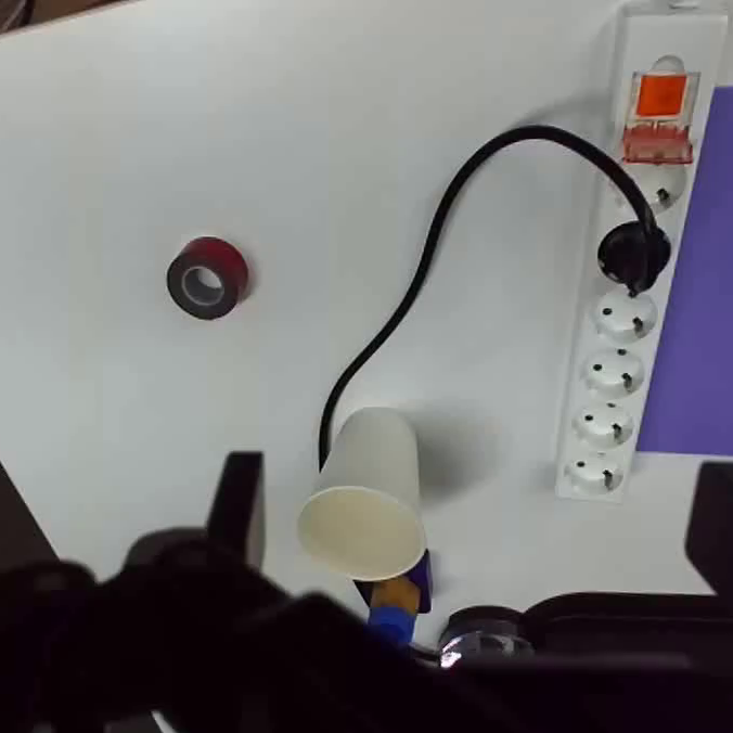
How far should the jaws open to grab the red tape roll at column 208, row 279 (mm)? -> 56
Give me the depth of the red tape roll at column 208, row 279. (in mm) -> 540
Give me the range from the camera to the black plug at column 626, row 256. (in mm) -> 452
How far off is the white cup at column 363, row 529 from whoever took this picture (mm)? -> 547
